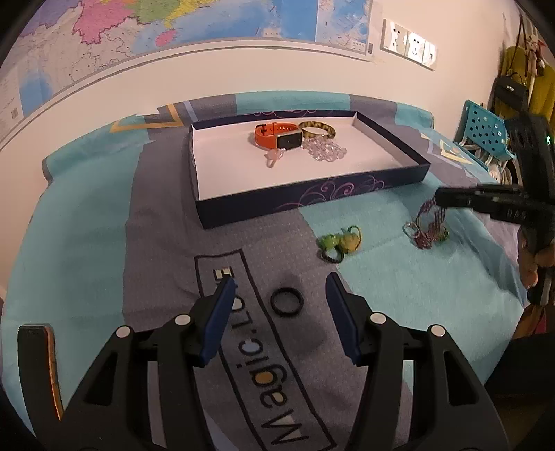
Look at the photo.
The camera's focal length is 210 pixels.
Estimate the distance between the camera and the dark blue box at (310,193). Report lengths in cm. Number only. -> 19.1
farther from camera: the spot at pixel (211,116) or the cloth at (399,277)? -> spot at pixel (211,116)
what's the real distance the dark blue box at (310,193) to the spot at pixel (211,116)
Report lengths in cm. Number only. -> 26.8
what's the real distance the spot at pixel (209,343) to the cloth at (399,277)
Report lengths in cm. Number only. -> 15.2
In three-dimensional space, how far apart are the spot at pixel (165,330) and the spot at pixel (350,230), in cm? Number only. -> 15.9
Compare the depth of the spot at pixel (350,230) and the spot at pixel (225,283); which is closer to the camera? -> spot at pixel (225,283)
